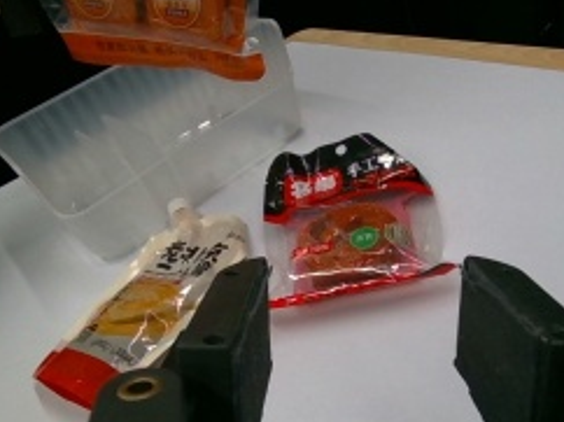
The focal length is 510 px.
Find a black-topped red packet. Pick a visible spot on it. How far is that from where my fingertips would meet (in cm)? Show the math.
Where the fingertips would meet: pixel (363, 290), depth ≈ 11.2 cm
Black-topped red packet: pixel (350, 208), depth ≈ 31.7 cm
Forward = object depth - fingertip depth = 31.7 - 11.2 = 20.5 cm
Right of the fingertips ≈ 0.8 cm
Down from the fingertips ≈ -3.9 cm
Straight-line distance = √(forward² + right² + down²) = √(20.5² + 0.8² + (-3.9)²) = 20.9 cm
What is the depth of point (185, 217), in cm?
37.6
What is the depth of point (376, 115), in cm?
44.4
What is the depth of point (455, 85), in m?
0.444
